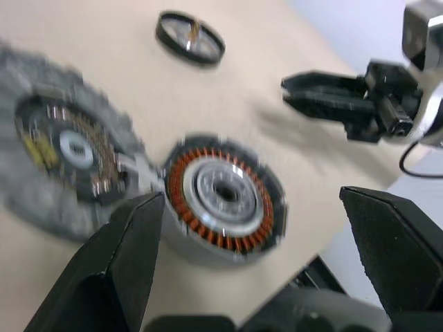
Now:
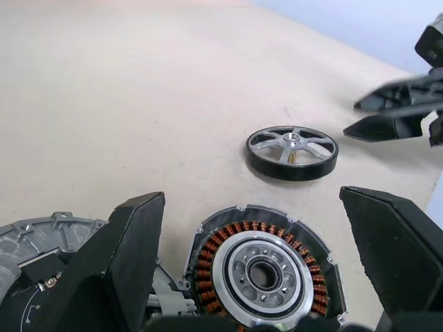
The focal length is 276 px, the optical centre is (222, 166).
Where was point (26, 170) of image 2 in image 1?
[28, 49]
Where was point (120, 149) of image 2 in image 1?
[121, 66]
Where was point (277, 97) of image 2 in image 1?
[271, 78]
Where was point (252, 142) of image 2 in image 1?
moved
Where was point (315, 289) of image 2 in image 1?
[265, 216]
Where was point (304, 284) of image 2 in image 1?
[256, 209]
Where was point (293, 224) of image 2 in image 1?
[260, 168]
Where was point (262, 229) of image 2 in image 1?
[233, 162]
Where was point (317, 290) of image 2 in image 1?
[265, 217]
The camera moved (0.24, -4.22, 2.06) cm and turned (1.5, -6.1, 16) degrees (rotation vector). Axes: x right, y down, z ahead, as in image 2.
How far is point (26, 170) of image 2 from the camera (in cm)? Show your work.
In image 1: (28, 49)
Lens distortion: small
Without the rotation = (28, 49) rotated by (-1.5, 6.1, -16) degrees = (49, 114)
Parallax in y = 114 - 170 = -56 px
Pixels from centre = 114 - 166 = -52 px
Depth = (focal length · move down - pixels from centre · move ahead) / parallax = (276 · (-4.22) - (-52) · 2.06) / (-56) = (-1164.72 - (-107.12)) / (-56) = -1057.6 / (-56) = 18.9 cm
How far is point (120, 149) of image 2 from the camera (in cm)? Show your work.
In image 1: (121, 66)
Lens distortion: small
Without the rotation = (121, 66) rotated by (-1.5, 6.1, -16) degrees = (132, 104)
Parallax in y = 104 - 149 = -45 px
Pixels from centre = 104 - 166 = -62 px
Depth = (focal length · move down - pixels from centre · move ahead) / parallax = (276 · (-4.22) - (-62) · 2.06) / (-45) = (-1164.72 - (-127.72)) / (-45) = -1037 / (-45) = 23.0 cm
